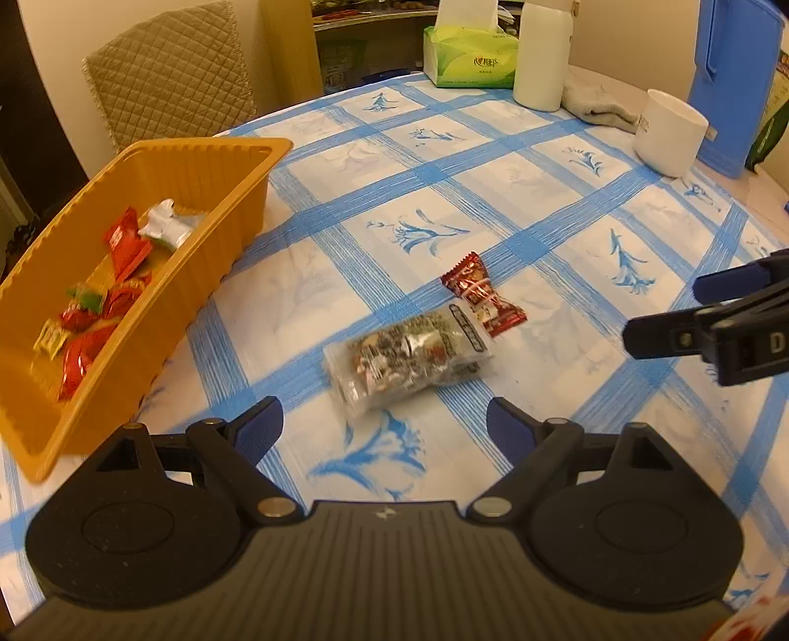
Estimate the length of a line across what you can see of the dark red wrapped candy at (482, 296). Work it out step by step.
Real size: about 5.0 cm
Endpoints: (456, 264), (509, 329)
Size in the image = sqrt((509 - 456)^2 + (329 - 264)^2) = 84 px
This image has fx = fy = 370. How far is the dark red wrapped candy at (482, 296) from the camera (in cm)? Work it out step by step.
Depth = focal length * real size / size in the image = 370 * 5.0 / 84 = 22.0 cm
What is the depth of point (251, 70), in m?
0.973
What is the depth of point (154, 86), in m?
0.688
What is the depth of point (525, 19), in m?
0.319
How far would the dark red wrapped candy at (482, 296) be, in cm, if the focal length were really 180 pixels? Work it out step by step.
Depth = focal length * real size / size in the image = 180 * 5.0 / 84 = 10.7 cm
